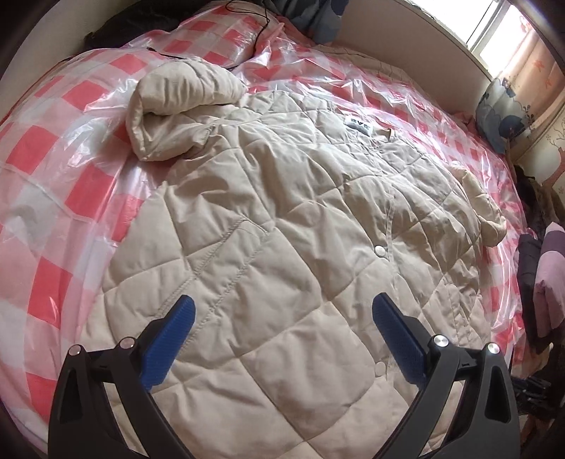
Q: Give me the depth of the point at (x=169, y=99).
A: 7.7 in.
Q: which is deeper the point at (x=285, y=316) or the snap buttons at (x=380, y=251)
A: The snap buttons at (x=380, y=251).
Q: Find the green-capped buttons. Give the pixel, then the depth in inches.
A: I can't see the green-capped buttons here.
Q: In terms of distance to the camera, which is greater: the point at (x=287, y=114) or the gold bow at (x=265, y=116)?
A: I can't spot any gold bow.
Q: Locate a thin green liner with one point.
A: The camera can't see the thin green liner from here.
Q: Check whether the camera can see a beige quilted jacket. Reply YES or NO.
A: YES.
